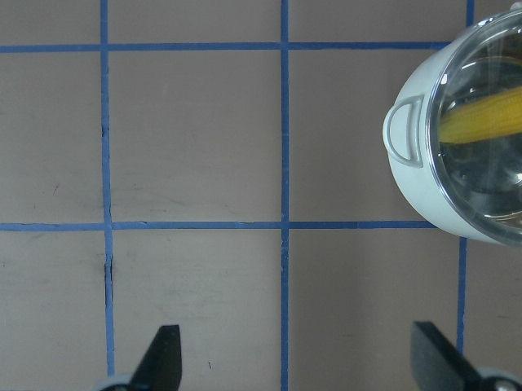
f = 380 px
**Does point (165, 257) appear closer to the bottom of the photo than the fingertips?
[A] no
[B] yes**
A

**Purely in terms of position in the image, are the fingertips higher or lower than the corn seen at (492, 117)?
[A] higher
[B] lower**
B

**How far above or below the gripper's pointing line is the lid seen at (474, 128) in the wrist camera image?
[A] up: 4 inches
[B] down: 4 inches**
A

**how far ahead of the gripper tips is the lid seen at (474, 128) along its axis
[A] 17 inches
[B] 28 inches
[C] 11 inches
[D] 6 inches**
C

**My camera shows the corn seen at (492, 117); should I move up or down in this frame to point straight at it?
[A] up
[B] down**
A

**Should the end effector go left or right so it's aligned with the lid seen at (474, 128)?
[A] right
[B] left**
A

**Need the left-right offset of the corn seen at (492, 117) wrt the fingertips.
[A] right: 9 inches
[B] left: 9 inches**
A

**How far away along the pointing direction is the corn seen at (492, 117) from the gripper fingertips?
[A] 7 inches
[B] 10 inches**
B

